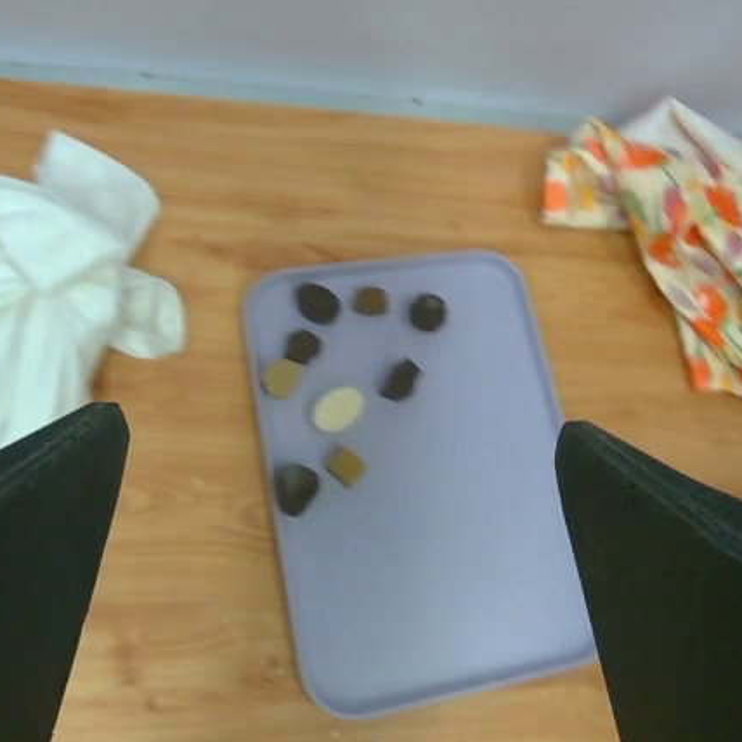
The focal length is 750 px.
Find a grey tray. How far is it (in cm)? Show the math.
Pixel: (423, 555)
Opposite edges: (388, 261), (448, 695)
Apparent size = sqrt((448 - 388)^2 + (695 - 261)^2) = 438 px
Physical size ≈ 31.0 cm
Distance = focal length * physical size / apparent size = 750 * 31.0 / 438 = 53.1 cm
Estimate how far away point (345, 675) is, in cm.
48.1
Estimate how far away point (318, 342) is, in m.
0.539
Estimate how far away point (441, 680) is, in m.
0.489
